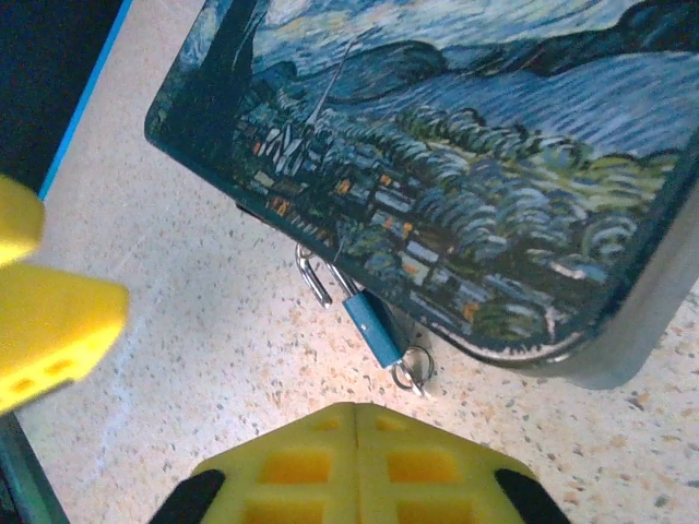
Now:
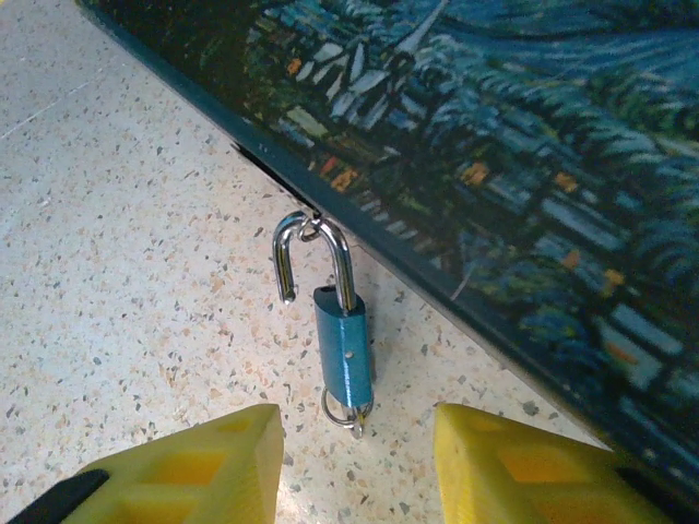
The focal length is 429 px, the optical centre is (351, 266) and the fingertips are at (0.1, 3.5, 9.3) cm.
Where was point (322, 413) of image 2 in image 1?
[398, 389]
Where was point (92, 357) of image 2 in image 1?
[215, 405]
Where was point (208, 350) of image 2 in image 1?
[300, 370]
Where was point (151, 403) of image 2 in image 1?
[266, 426]
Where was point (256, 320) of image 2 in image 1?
[331, 334]
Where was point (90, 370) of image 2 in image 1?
[216, 415]
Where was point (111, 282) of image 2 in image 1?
[217, 342]
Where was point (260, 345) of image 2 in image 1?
[338, 352]
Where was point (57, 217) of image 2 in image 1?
[169, 308]
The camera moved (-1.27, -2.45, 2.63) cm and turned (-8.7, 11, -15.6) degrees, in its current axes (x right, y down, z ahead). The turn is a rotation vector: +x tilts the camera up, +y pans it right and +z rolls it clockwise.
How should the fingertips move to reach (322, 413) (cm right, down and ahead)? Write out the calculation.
In image 1: (398, 389)
Lens distortion: small
With the camera's turn undone = (398, 389) rotated by (8.7, -11, 15.6) degrees = (291, 319)
Disparity in y = 319 - 413 = -94 px
Pixels from centre = 319 - 266 = 53 px
Depth = (focal length * move down - pixels from centre * move ahead) / disparity = (429 * (-2.45) - 53 * 2.63) / (-94) = (-1051.05 - 139.39) / (-94) = -1190.44 / (-94) = 12.7 cm
Right of the camera = (x - centre x) * depth / focal length = (322 - 351) * 12.7 / 429 = -0.9 cm
Down from the camera = (y - centre y) * depth / focal length = (413 - 266) * 12.7 / 429 = 4.4 cm
Offset = (right, down, depth) - fingertips = (-0.9, 4.4, 12.7) - (0.1, 3.5, 9.3) = (-1.0, 0.9, 3.4) cm
Would the fingertips close on that exact spot? no
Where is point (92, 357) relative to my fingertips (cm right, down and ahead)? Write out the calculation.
In image 1: (215, 405)
Lens distortion: small
With the camera's turn undone = (215, 405) rotated by (8.7, -11, 15.6) degrees = (98, 291)
Disparity in y = 291 - 357 = -66 px
Pixels from centre = 291 - 266 = 25 px
Depth = (focal length * move down - pixels from centre * move ahead) / disparity = (429 * (-2.45) - 25 * 2.63) / (-66) = (-1051.05 - 65.75) / (-66) = -1116.8 / (-66) = 16.9 cm
Right of the camera ~ -10.3 cm
Down from the camera ~ 3.7 cm
Offset = (right, down, depth) - fingertips = (-10.3, 3.7, 16.9) - (0.1, 3.5, 9.3) = (-10.4, 0.2, 7.6) cm
Would the fingertips close on that exact spot? no
